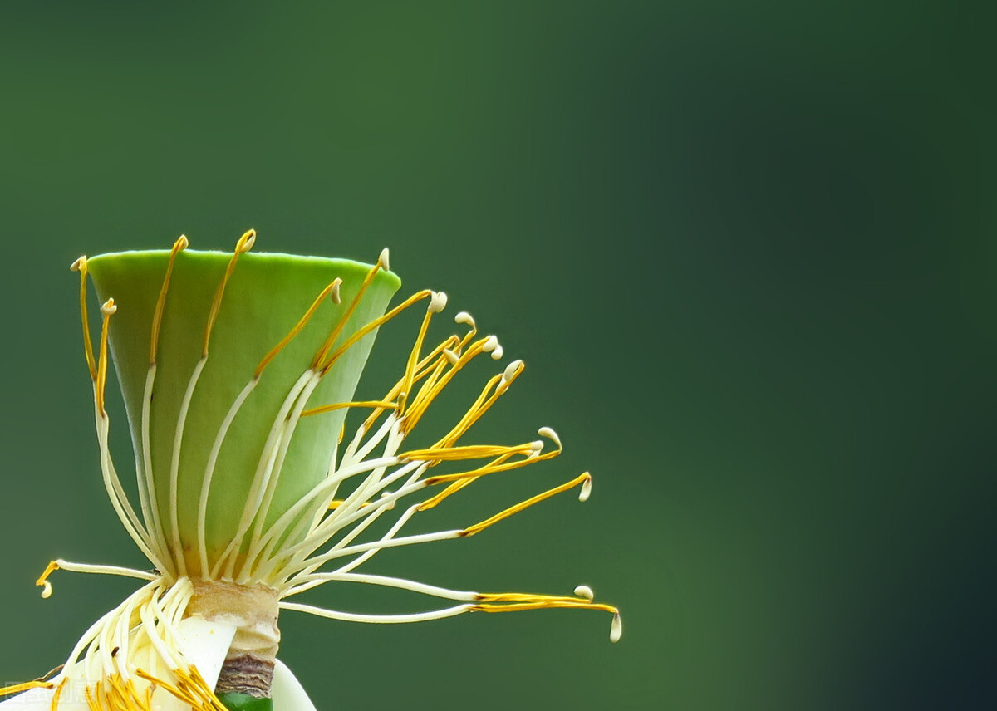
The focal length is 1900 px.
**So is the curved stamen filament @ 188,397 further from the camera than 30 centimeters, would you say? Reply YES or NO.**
NO.

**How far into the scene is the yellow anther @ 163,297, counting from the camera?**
19.0 centimeters.

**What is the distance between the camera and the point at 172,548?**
20.2 centimeters.

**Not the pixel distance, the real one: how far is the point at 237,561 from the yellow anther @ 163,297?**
3.0 centimeters.

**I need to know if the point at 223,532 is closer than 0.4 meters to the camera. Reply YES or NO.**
YES.

